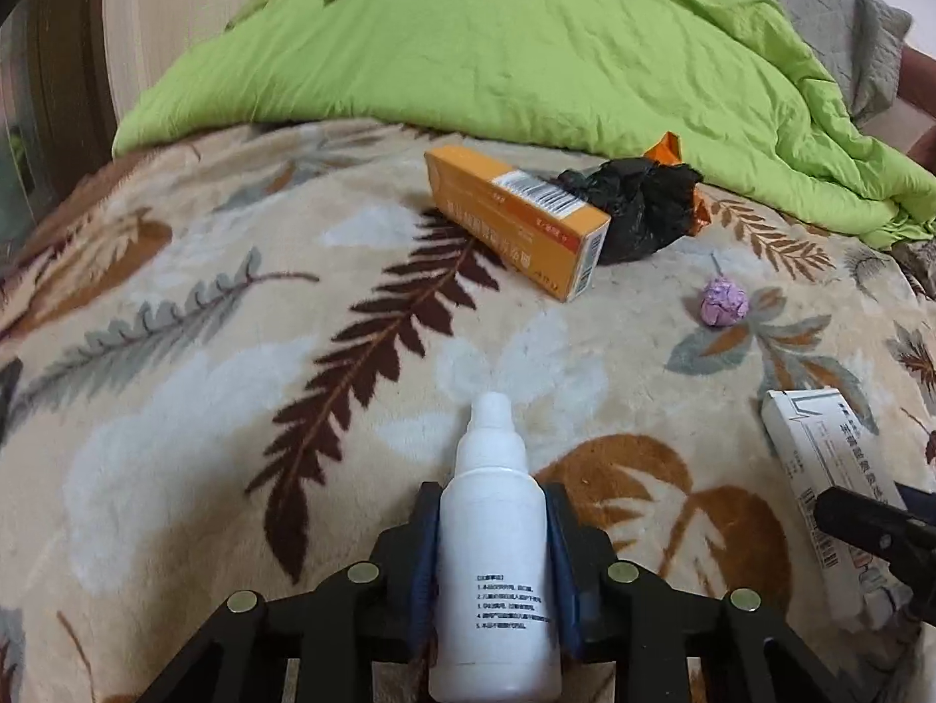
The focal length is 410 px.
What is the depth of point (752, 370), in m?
0.19
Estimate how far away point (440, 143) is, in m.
0.33
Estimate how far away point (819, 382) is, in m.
0.19
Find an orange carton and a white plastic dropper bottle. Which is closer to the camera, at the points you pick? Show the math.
Orange carton: pixel (520, 219), depth ≈ 18.4 cm
White plastic dropper bottle: pixel (493, 545), depth ≈ 8.9 cm
Depths: 8.9 < 18.4
Closer to the camera: white plastic dropper bottle
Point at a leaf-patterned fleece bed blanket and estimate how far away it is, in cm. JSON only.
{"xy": [231, 379], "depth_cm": 13.8}
